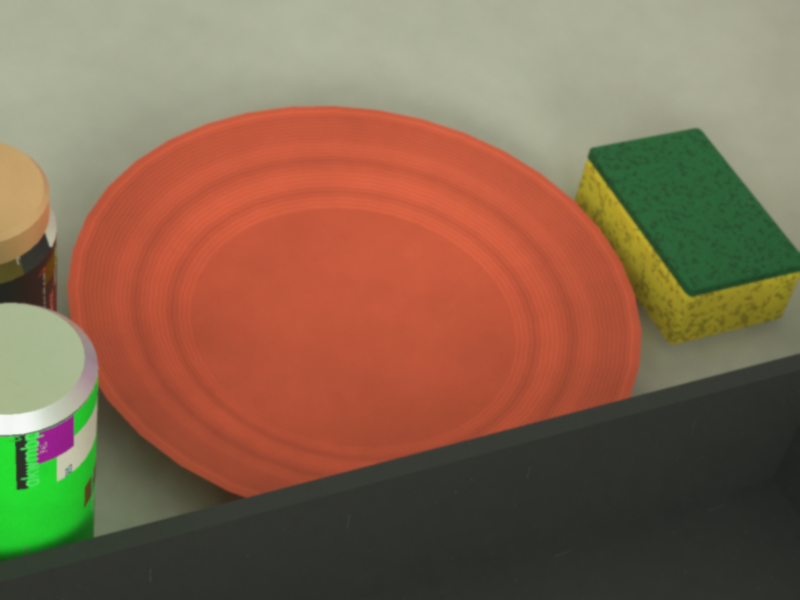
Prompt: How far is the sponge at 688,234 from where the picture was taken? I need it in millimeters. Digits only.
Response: 734

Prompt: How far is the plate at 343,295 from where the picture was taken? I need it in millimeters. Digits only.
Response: 725

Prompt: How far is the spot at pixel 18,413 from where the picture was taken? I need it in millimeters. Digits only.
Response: 489

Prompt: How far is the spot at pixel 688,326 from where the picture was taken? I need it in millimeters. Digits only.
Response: 730

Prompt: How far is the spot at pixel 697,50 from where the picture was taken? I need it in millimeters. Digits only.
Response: 896

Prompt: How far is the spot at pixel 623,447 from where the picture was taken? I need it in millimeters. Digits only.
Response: 619

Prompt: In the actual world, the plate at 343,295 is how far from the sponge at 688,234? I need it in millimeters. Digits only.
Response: 153

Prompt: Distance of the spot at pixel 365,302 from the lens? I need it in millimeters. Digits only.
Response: 724

